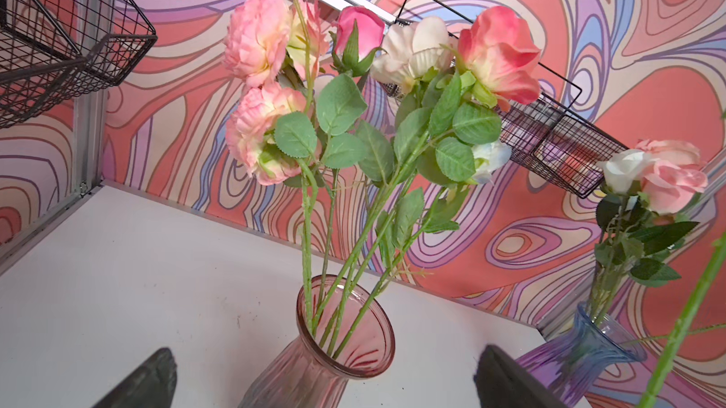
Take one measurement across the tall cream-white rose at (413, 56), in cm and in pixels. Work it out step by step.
True size ≈ 5.2 cm
Edges: (393, 25), (424, 74)
Apparent size = sqrt((424 - 393)^2 + (74 - 25)^2) = 58 px
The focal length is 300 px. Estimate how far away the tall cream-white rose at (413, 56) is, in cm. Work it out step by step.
Distance from the camera = focal length * true size / apparent size = 300 * 5.2 / 58 = 26.9 cm
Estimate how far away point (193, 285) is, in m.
0.49
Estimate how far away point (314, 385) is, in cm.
27.5
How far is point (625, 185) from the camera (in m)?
0.41
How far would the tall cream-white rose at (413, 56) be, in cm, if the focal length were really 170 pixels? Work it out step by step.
Distance from the camera = focal length * true size / apparent size = 170 * 5.2 / 58 = 15.2 cm
